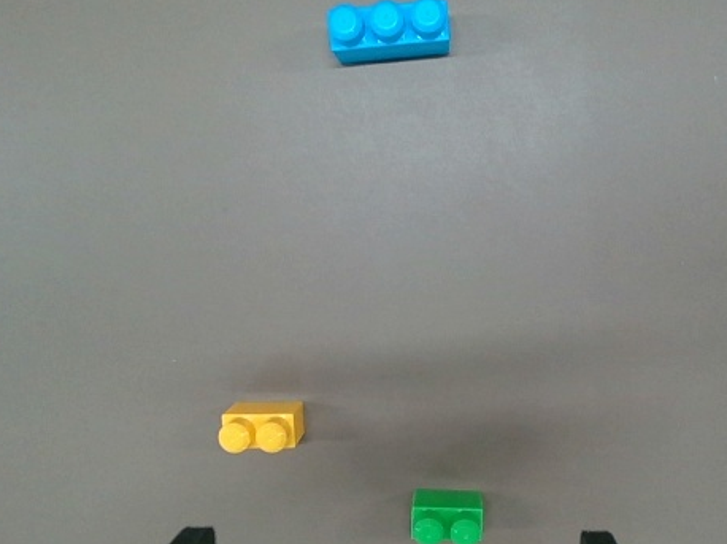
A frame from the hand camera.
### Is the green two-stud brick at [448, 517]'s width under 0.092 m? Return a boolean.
True

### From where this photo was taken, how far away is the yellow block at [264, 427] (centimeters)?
Estimated at 52 cm.

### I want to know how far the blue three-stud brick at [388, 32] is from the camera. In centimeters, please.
About 47 cm from the camera.

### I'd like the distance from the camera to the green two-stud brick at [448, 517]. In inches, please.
The green two-stud brick at [448, 517] sits about 21 in away.

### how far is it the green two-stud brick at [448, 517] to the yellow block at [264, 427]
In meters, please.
Roughly 0.18 m.

